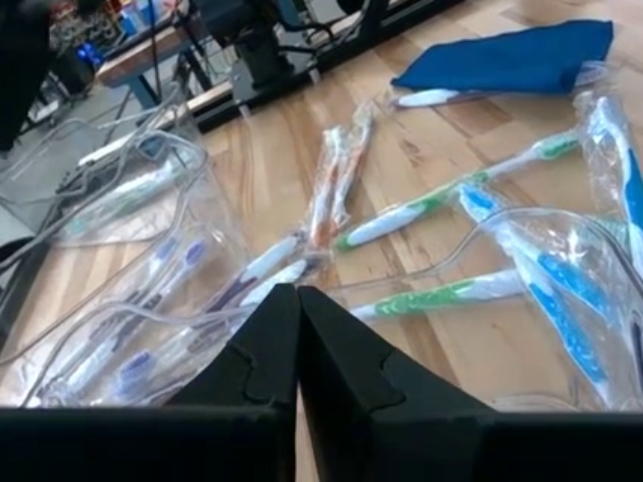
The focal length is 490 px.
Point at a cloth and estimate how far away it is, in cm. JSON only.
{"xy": [527, 61], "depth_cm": 45.3}
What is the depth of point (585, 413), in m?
0.036
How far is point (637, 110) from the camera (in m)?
0.345
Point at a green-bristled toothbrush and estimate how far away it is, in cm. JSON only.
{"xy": [550, 148], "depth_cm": 34.9}
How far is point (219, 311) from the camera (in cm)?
37.1
